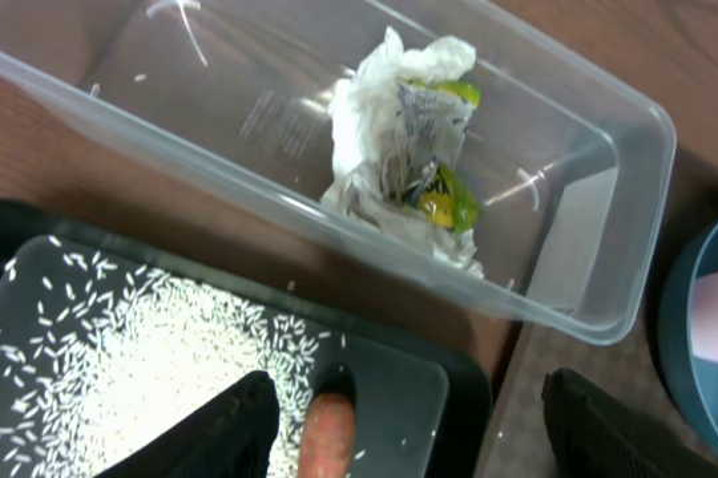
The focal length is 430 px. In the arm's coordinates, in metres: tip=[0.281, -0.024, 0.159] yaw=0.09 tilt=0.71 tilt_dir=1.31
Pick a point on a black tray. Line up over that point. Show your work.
Black tray: pixel (12, 223)
Going straight down, the gripper lands at: (324, 351)
Gap right in the image ≈ -0.155 m
Gap up in the image ≈ 0.062 m
Image right, in the arm's axes = (cos(yaw), sin(yaw)) = (cos(0.09), sin(0.09)) = (0.996, 0.090)
Image up, in the arm's axes = (-sin(yaw), cos(yaw)) = (-0.090, 0.996)
Move = gap right × image right + gap up × image up = -0.155 × (0.996, 0.090) + 0.062 × (-0.090, 0.996) = (-0.160, 0.048) m
Goal = tip + move = (0.281, -0.024) + (-0.160, 0.048) = (0.121, 0.024) m
Length of the move = √((-0.160)² + 0.048²) = 0.167 m
Lined up already (within 0.02 m)? 0.167 ≥ 0.02, so no
